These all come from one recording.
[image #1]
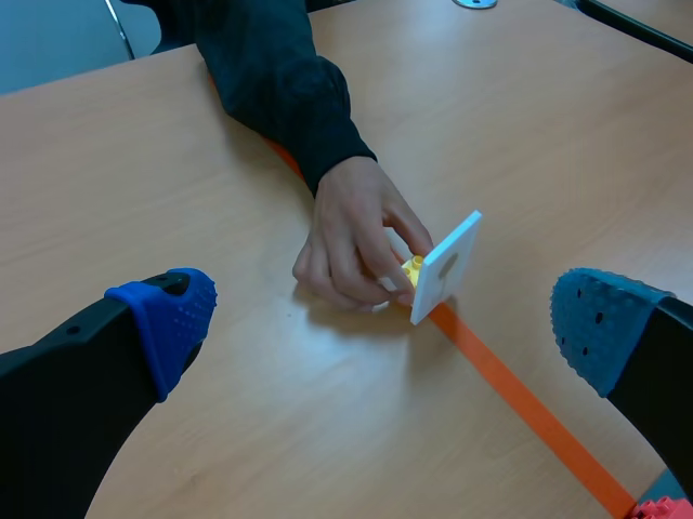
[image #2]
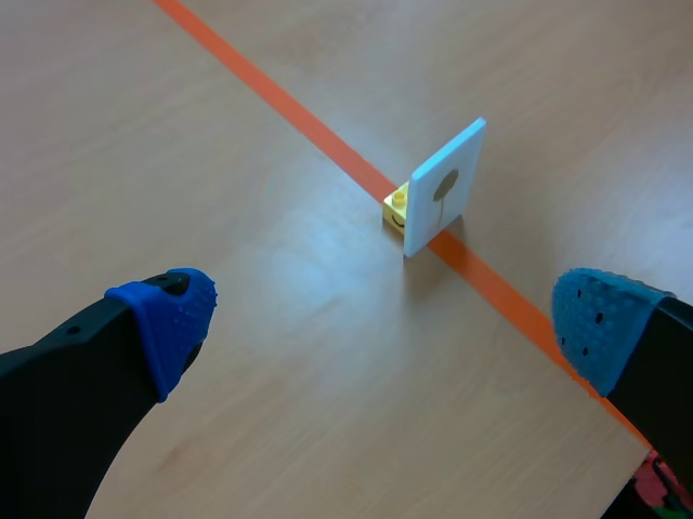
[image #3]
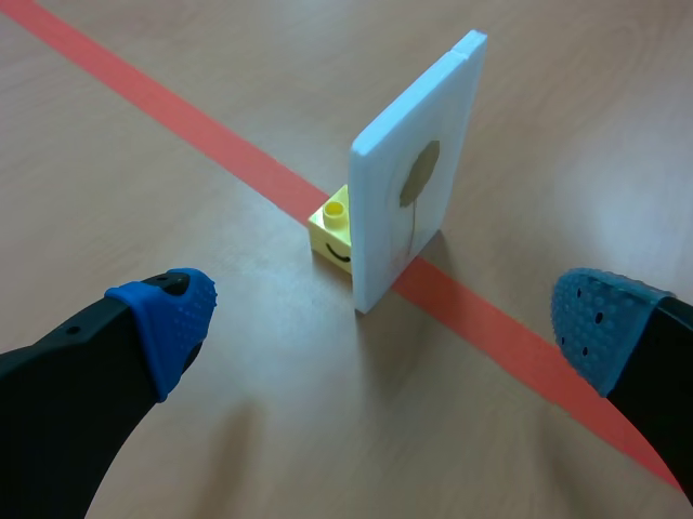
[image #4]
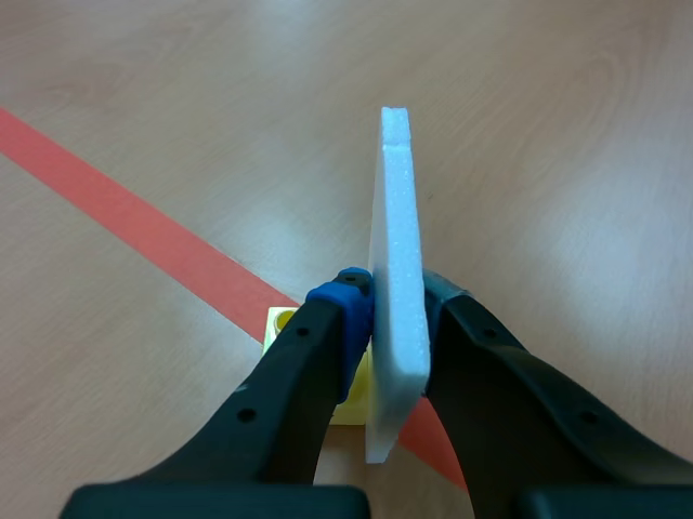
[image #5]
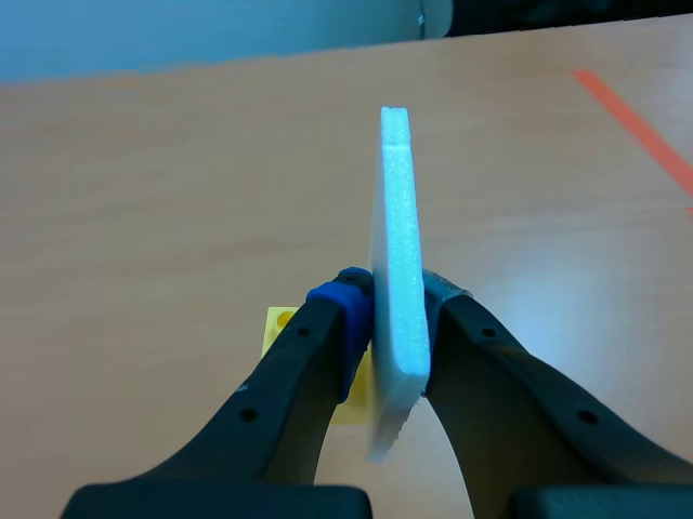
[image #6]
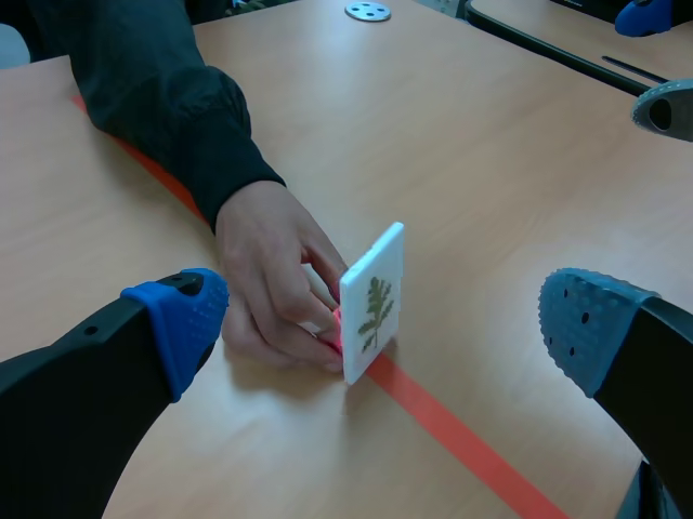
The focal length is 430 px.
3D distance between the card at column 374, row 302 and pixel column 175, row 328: 5.9 inches
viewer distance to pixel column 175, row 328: 3.7 inches
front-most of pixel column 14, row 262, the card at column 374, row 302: The card at column 374, row 302
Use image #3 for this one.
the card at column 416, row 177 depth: 4.8 inches
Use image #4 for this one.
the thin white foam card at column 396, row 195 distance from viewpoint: 3.8 inches
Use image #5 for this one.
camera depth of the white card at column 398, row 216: 3.7 inches
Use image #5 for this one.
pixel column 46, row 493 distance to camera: 7.2 inches
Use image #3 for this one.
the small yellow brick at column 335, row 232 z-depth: 6.0 inches
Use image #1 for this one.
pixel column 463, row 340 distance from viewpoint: 12.7 inches
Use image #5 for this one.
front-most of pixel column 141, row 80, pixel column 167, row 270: Pixel column 167, row 270
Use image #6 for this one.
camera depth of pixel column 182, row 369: 3.9 inches
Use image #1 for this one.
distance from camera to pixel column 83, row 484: 2.9 inches
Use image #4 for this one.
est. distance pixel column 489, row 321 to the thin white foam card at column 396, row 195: 1.4 inches
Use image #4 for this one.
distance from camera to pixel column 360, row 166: 7.4 inches
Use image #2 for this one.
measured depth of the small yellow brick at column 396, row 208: 10.9 inches
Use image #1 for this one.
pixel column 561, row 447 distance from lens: 11.0 inches
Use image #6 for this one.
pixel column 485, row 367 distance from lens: 11.2 inches
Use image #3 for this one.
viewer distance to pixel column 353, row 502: 5.0 inches
